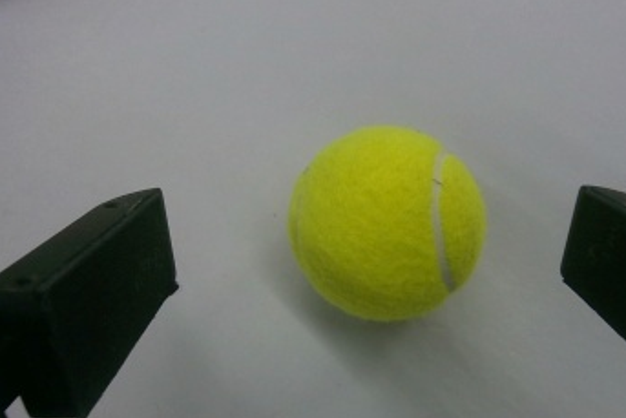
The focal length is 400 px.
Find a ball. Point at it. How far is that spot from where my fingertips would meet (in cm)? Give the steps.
Where the fingertips would meet: pixel (370, 230), depth ≈ 11.2 cm
Ball: pixel (387, 223), depth ≈ 11.1 cm
Ahead = object depth − fingertip depth = 11.1 − 11.2 = -0.1 cm
Right of the fingertips ≈ 0.5 cm
Down from the fingertips ≈ -0.2 cm
Straight-line distance = √(ahead² + right² + down²) = √((-0.1)² + 0.5² + (-0.2)²) = 0.5 cm
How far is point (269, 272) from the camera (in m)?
0.169
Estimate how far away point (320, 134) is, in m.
0.200
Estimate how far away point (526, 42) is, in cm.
22.1
